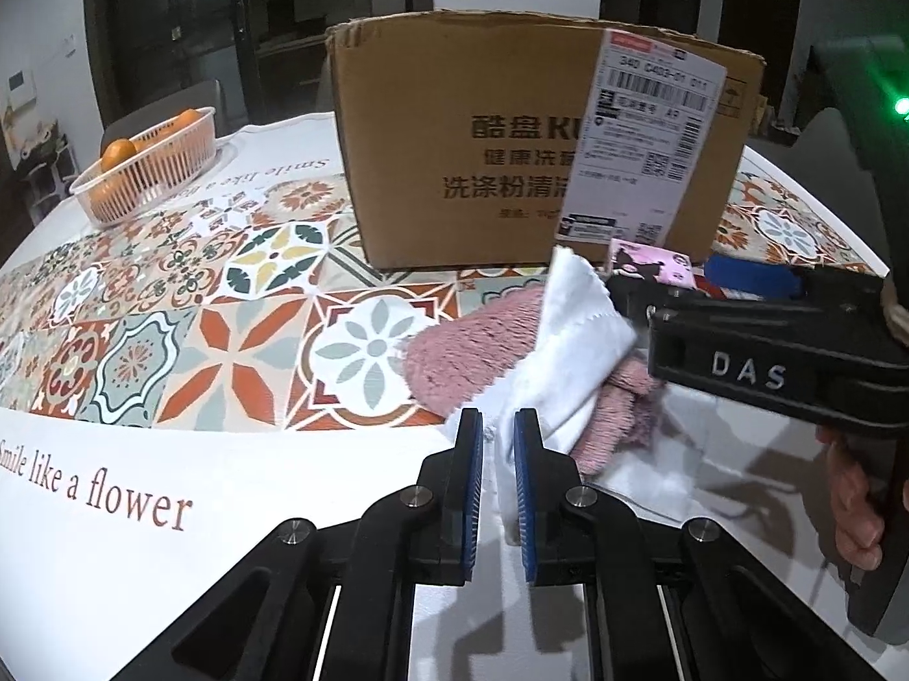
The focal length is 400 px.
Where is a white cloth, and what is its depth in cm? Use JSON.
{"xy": [583, 338], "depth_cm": 13.8}
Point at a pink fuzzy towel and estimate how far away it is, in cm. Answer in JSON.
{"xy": [453, 359], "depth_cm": 15.3}
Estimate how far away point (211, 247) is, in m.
0.269
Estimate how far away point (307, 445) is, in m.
0.156
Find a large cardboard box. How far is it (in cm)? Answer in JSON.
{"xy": [424, 87], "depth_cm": 16.1}
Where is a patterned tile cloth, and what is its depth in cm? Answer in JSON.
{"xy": [241, 309], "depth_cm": 21.7}
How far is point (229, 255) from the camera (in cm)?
26.1
